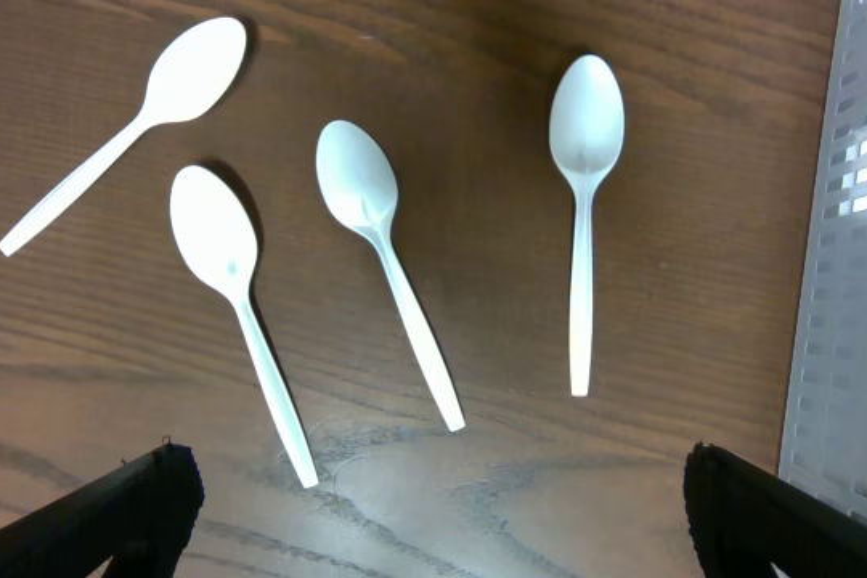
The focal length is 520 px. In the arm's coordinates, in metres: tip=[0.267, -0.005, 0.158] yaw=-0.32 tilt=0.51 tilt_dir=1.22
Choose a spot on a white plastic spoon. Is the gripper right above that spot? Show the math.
White plastic spoon: pixel (586, 114)
Where the gripper would land: (426, 375)
Gap right in the image ≈ 0.077 m
Gap up in the image ≈ 0.131 m
Image right, in the arm's axes = (cos(yaw), sin(yaw)) = (cos(-0.32), sin(-0.32)) = (0.949, -0.315)
Image up, in the arm's axes = (-sin(yaw), cos(yaw)) = (0.315, 0.949)
Move = gap right × image right + gap up × image up = 0.077 × (0.949, -0.315) + 0.131 × (0.315, 0.949) = (0.114, 0.100) m
Goal = tip + move = (0.267, -0.005) + (0.114, 0.100) = (0.381, 0.095) m
Distance to move = √(0.114² + 0.100²) = 0.152 m
Lined up (within 0.02 m)? 0.152 ≥ 0.02, so no
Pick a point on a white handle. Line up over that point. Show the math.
White handle: pixel (268, 376)
Where the gripper would land: (426, 375)
Gap right in the image ≈ -0.081 m
Gap up in the image ≈ -0.001 m
Image right, in the arm's axes = (cos(yaw), sin(yaw)) = (cos(-0.32), sin(-0.32)) = (0.949, -0.315)
Image up, in the arm's axes = (-sin(yaw), cos(yaw)) = (0.315, 0.949)
Move = gap right × image right + gap up × image up = -0.081 × (0.949, -0.315) + (-0.001) × (0.315, 0.949) = (-0.077, 0.025) m
Goal = tip + move = (0.267, -0.005) + (-0.077, 0.025) = (0.190, 0.020) m
Distance to move = √((-0.077)² + 0.025²) = 0.081 m
Lined up already (within 0.02 m)? 0.081 ≥ 0.02, so no
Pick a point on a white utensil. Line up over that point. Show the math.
White utensil: pixel (195, 71)
Where the gripper would land: (426, 375)
Gap right in the image ≈ -0.118 m
Gap up in the image ≈ 0.150 m
Image right, in the arm's axes = (cos(yaw), sin(yaw)) = (cos(-0.32), sin(-0.32)) = (0.949, -0.315)
Image up, in the arm's axes = (-sin(yaw), cos(yaw)) = (0.315, 0.949)
Move = gap right × image right + gap up × image up = -0.118 × (0.949, -0.315) + 0.150 × (0.315, 0.949) = (-0.065, 0.180) m
Goal = tip + move = (0.267, -0.005) + (-0.065, 0.180) = (0.202, 0.175) m
Distance to move = √((-0.065)² + 0.180²) = 0.191 m
Lined up already (within 0.02 m)? 0.191 ≥ 0.02, so no
